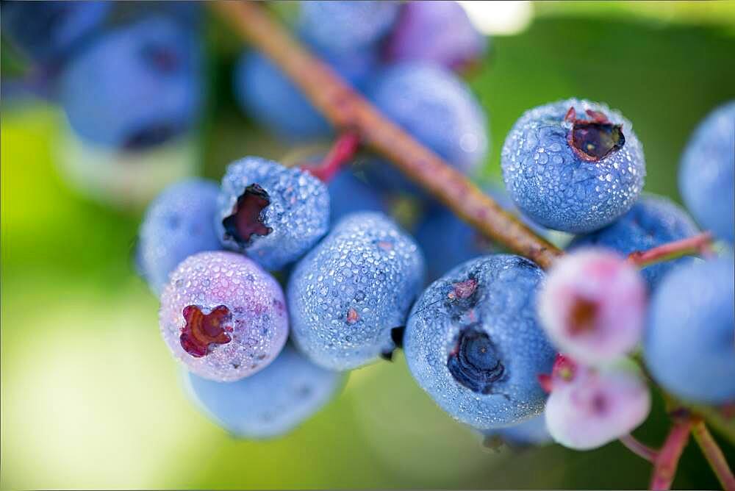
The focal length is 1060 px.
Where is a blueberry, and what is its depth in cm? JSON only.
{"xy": [481, 341], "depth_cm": 9.4}
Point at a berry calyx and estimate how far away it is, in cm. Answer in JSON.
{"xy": [475, 362], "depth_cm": 9.5}
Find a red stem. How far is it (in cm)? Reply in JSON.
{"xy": [672, 250], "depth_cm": 8.7}
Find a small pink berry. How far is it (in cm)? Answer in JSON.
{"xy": [593, 305], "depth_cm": 7.7}
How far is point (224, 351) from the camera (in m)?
0.100
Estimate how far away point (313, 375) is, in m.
0.115
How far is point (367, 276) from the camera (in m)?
0.102
